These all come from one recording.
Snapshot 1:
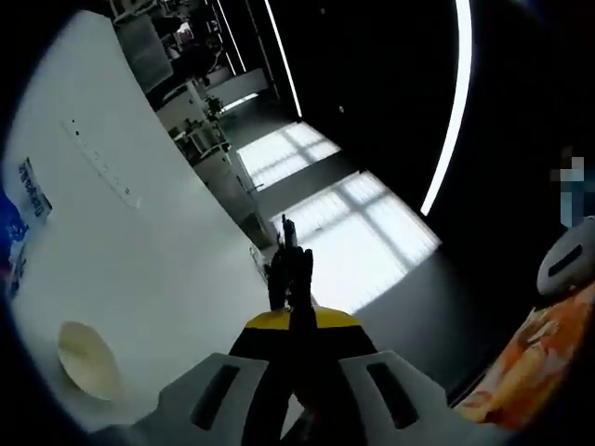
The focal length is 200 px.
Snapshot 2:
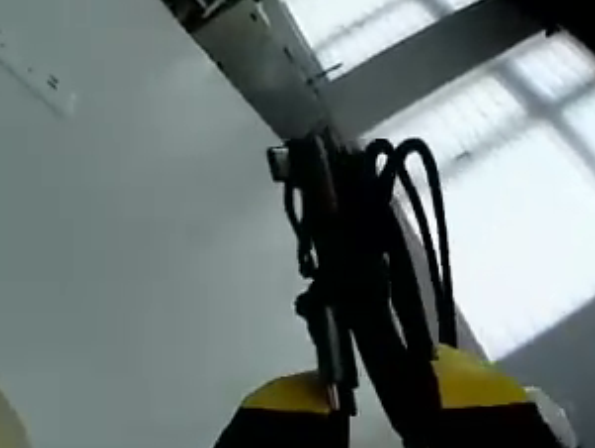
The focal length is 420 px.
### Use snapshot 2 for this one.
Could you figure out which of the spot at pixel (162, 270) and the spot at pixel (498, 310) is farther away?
the spot at pixel (498, 310)

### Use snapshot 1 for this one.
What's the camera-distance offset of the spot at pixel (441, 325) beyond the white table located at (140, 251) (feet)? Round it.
4 feet

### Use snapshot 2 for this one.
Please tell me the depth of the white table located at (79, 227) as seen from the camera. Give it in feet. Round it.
1 foot

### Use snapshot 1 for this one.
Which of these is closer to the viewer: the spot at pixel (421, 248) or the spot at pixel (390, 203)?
the spot at pixel (421, 248)

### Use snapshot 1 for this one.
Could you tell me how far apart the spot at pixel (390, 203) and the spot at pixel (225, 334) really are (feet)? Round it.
9 feet

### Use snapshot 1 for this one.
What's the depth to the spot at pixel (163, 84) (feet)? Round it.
5 feet

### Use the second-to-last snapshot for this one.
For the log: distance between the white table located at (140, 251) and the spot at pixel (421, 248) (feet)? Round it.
9 feet

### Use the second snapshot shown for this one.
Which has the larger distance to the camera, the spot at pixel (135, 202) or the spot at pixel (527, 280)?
the spot at pixel (527, 280)

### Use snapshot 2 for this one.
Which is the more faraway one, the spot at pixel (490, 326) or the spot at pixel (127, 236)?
the spot at pixel (490, 326)

